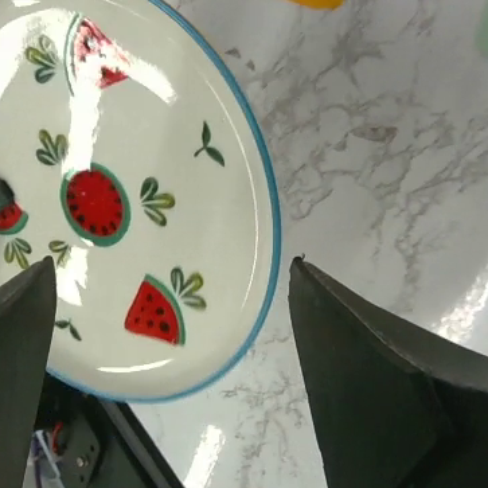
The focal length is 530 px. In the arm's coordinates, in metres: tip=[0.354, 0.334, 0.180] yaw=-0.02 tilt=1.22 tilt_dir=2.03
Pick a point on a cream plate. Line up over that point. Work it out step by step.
Cream plate: pixel (71, 88)
Going straight down, the gripper lands at: (442, 266)
Offset right in the image ~ -0.091 m
Offset up in the image ~ 0.082 m
Image right, in the arm's axes = (cos(yaw), sin(yaw)) = (cos(-0.02), sin(-0.02)) = (1.000, -0.020)
Image up, in the arm's axes = (-sin(yaw), cos(yaw)) = (0.020, 1.000)
Move = offset right * image right + offset up * image up = -0.091 * (1.000, -0.020) + 0.082 * (0.020, 1.000) = (-0.089, 0.084) m
Goal = tip + move = (0.354, 0.334) + (-0.089, 0.084) = (0.265, 0.418) m
Distance to move = sqrt((-0.089)**2 + 0.084**2) = 0.122 m
Lined up before moving (within 0.02 m)? 0.122 >= 0.02, so no
